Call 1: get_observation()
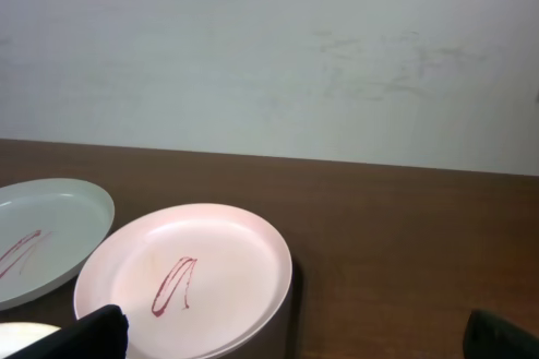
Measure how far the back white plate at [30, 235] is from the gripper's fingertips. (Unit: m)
0.399

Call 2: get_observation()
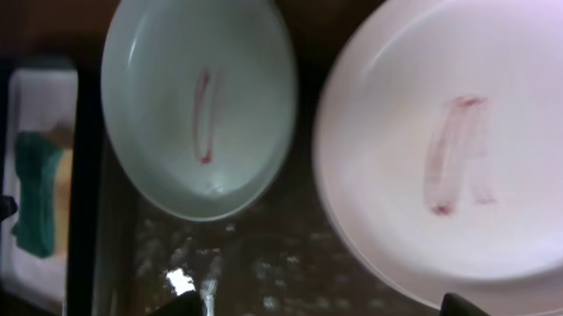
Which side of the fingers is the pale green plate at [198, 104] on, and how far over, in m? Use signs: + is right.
-0.098

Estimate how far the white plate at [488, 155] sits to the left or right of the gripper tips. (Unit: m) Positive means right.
+0.094

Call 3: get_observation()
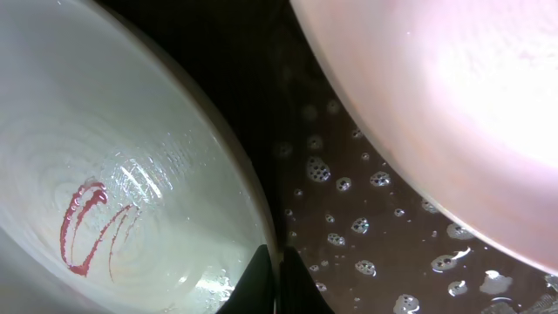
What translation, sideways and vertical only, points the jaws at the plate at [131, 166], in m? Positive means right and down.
[-0.053, -0.025]

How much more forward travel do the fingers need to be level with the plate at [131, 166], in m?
0.020

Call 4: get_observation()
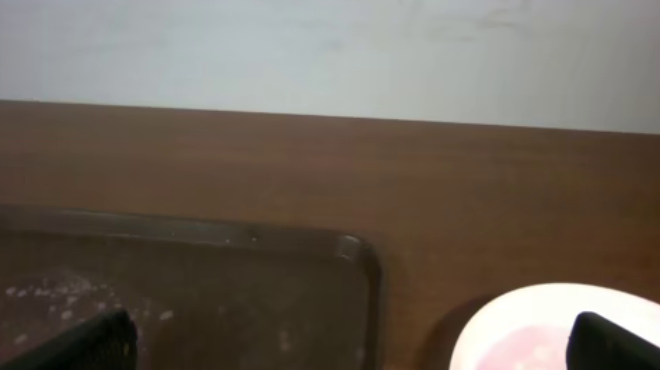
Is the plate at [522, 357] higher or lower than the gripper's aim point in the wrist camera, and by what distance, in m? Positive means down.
+0.152

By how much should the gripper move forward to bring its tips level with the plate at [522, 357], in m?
0.134

